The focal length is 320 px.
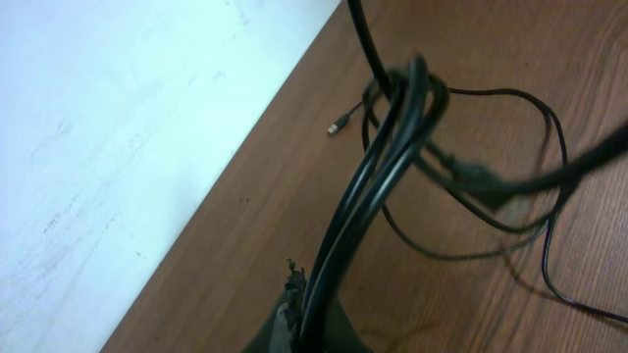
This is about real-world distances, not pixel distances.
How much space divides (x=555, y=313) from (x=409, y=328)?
0.109 m

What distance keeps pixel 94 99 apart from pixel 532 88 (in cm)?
47.3

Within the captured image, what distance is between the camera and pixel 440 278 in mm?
282

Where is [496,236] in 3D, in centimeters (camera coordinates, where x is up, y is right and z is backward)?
(-5.3, 16.0, -27.9)

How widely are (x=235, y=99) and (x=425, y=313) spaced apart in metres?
0.382

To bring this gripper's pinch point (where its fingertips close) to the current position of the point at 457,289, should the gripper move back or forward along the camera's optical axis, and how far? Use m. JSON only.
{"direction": "forward", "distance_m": 0.176}

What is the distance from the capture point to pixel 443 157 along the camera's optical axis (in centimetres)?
33.6

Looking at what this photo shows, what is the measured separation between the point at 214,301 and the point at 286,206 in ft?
0.463

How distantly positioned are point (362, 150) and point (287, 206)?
0.116m

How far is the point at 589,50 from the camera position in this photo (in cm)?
32.9

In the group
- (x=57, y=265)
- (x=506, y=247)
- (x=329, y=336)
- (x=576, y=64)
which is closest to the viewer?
(x=329, y=336)

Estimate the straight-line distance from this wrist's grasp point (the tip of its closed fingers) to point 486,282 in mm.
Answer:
229

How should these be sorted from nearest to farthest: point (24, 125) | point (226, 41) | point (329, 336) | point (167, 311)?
point (329, 336) < point (24, 125) < point (167, 311) < point (226, 41)

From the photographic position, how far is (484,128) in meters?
0.337

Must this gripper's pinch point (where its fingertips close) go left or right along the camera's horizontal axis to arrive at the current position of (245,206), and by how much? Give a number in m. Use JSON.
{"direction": "left", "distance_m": 0.093}

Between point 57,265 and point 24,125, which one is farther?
point 57,265

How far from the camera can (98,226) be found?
38.1cm

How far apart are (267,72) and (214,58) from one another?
0.098 metres

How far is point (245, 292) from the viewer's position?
36.4 centimetres

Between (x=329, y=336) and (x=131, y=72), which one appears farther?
(x=131, y=72)

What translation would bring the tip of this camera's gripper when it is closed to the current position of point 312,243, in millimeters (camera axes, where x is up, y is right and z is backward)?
(-41, -1, -263)

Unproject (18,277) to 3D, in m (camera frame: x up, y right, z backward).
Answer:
(-0.105, -0.312, -0.332)

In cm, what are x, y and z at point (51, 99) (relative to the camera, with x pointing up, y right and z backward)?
(7.8, -26.6, -31.8)

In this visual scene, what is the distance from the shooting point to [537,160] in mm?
296

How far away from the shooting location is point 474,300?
0.859 feet

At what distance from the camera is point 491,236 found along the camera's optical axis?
0.281m

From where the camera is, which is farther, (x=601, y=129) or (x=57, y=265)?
(x=57, y=265)
